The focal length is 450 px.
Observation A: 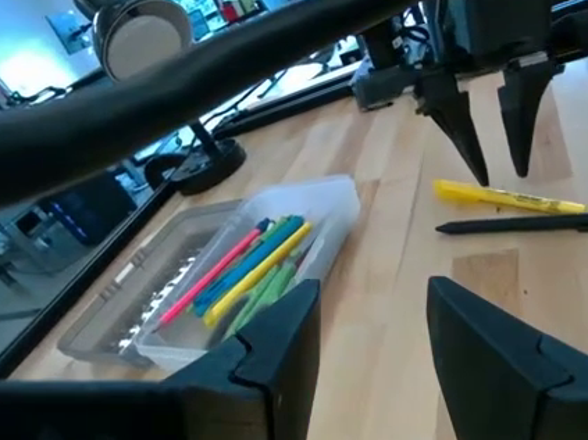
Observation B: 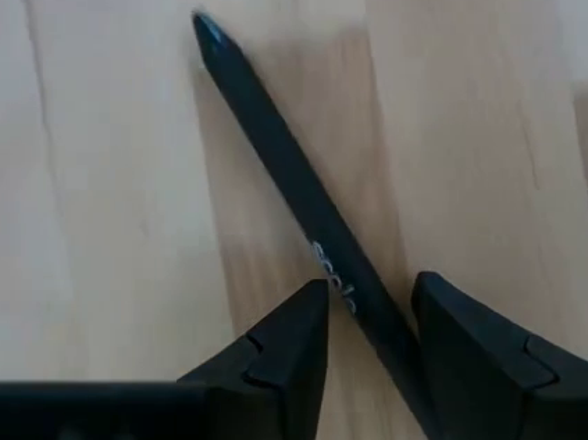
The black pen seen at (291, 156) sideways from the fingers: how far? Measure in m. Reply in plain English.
Estimate: 0.018 m to the left.
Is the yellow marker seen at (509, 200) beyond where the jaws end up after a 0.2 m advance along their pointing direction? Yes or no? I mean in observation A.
Yes.
